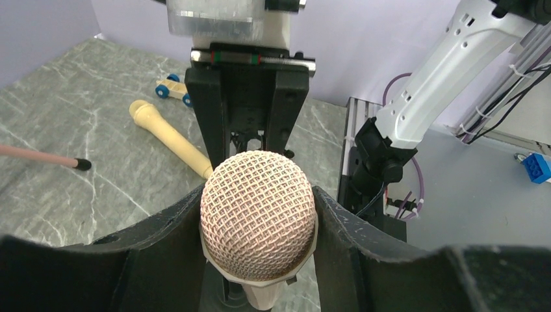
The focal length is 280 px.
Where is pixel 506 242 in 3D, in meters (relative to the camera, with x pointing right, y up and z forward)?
(0.424, -0.155, 0.507)

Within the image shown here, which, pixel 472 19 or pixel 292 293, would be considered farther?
pixel 292 293

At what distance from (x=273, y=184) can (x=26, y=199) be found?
0.50 meters

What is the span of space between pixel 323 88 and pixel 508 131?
51.4cm

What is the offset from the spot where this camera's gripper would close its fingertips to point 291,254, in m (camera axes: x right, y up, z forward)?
(0.012, -0.017, -0.048)

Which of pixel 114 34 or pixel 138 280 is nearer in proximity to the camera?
pixel 138 280

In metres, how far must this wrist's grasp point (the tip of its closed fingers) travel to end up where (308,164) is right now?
0.42

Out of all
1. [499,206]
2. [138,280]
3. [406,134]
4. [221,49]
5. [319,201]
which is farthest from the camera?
[499,206]

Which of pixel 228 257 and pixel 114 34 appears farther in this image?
pixel 114 34

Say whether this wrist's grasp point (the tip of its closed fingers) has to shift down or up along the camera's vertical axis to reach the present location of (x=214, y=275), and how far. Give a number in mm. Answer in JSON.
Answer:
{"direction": "down", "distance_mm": 148}

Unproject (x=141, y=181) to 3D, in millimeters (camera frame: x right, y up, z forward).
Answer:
(-227, -41, 474)

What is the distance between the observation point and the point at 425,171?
1.958ft

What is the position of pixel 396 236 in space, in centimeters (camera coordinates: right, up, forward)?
(20.6, -13.5, 47.5)

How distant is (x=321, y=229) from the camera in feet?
0.37

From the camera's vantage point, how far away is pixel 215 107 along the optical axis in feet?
0.59

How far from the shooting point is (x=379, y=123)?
423 millimetres

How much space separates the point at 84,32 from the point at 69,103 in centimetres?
27.5

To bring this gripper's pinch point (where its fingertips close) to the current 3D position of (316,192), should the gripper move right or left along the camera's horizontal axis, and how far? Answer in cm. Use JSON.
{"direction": "right", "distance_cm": 2.6}

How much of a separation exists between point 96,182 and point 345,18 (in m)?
0.58

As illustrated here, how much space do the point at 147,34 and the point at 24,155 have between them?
495 millimetres

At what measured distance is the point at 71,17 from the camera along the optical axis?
2.211ft

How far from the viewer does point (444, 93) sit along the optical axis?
0.35 metres

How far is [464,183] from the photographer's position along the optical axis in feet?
1.94

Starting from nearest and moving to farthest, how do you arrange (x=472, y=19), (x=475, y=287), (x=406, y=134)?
(x=475, y=287) → (x=472, y=19) → (x=406, y=134)

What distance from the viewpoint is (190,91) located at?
0.554 ft

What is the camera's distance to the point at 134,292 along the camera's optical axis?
0.207ft

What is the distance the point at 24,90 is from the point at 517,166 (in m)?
1.11
